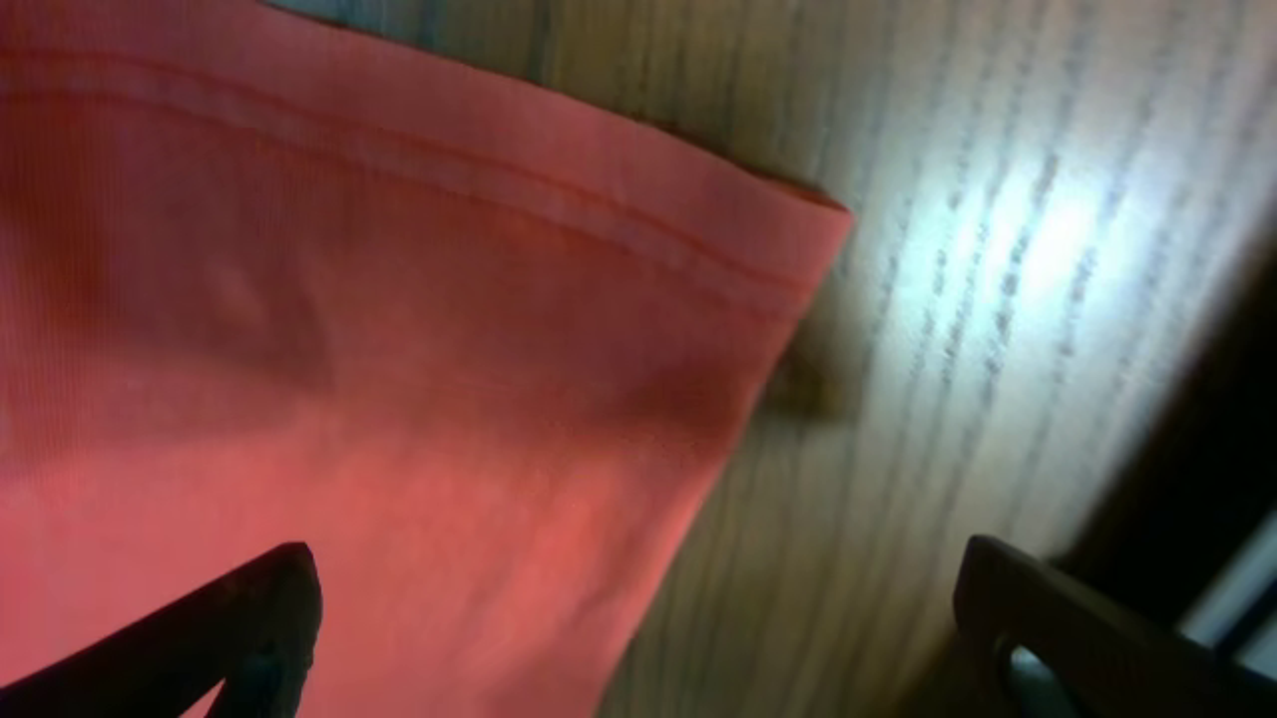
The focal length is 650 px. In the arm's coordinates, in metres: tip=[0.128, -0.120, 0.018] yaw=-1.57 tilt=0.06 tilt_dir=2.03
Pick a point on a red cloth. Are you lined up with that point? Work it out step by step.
Red cloth: pixel (402, 300)
Spot straight below the gripper: (641, 461)
Gap right in the picture ≈ -0.042 m
Gap up in the picture ≈ 0.032 m
Picture right, in the arm's axes = (cos(yaw), sin(yaw)) = (cos(-1.57), sin(-1.57)) = (0.001, -1.000)
Picture up, in the arm's axes = (-sin(yaw), cos(yaw)) = (1.000, 0.001)
Move = gap right × picture right + gap up × picture up = -0.042 × (0.001, -1.000) + 0.032 × (1.000, 0.001) = (0.032, 0.042) m
Goal = tip + move = (0.128, -0.120) + (0.032, 0.042) = (0.160, -0.078) m
Length of the move = √(0.032² + 0.042²) = 0.053 m
Lined up (within 0.02 m)? 0.053 ≥ 0.02, so no
